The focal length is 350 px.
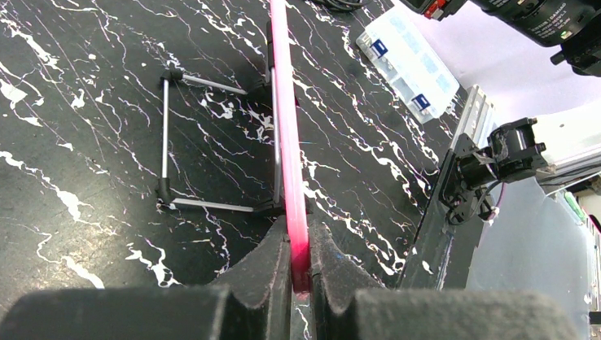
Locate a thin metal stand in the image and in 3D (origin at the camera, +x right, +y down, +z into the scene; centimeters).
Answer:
(211, 146), at (-9.9, -2.6, 39.4)

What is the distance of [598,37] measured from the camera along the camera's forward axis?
30.1 cm

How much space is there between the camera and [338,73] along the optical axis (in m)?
0.566

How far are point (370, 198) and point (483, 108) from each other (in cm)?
48.7

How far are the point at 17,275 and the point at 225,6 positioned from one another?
1.281 feet

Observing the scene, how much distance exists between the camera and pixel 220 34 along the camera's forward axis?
462mm

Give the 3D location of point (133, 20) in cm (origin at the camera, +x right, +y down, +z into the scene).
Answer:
(-18.7, -16.7, 39.9)

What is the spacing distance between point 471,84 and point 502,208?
0.313m

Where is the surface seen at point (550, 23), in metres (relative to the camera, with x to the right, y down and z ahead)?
(0.214, -0.125, 0.299)

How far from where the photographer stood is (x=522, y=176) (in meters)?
0.561

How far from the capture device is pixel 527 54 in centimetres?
74.2

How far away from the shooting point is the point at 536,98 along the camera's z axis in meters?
0.791

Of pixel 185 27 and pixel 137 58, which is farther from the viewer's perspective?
pixel 185 27

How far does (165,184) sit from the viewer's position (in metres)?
0.344

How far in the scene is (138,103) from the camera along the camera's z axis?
36.7 centimetres

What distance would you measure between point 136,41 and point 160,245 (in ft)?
0.747

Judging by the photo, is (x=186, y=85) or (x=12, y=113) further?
(x=186, y=85)

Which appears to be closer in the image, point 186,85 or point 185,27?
point 186,85
